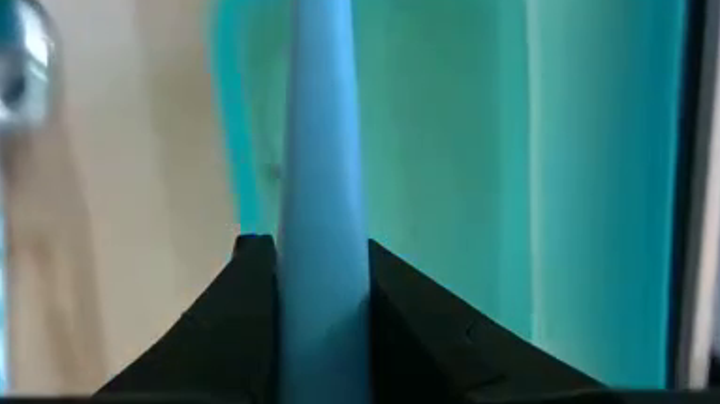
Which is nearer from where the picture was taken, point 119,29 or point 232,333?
point 232,333

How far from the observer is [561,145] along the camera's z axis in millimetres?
250

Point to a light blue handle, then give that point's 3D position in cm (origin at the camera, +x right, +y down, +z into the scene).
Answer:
(305,115), at (-0.8, -1.2, 8.6)

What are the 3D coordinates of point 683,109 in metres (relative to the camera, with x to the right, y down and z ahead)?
(0.126, -0.037, 0.260)

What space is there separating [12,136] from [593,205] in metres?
0.228

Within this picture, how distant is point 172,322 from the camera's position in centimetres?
24.3

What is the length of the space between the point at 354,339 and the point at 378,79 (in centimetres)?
16.5

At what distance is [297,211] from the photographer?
84mm

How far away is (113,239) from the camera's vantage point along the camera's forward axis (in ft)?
0.746

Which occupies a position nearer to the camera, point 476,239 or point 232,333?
point 232,333

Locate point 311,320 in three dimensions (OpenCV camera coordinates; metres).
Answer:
(-0.007, 0.015, 0.081)

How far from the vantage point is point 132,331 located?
0.240m

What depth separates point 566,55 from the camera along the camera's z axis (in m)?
0.241

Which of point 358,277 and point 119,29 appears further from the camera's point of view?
point 119,29

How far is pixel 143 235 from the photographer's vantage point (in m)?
0.230

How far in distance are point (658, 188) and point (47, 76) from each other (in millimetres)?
243

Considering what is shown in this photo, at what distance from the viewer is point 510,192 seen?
0.257 m

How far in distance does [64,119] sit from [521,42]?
17.4 centimetres
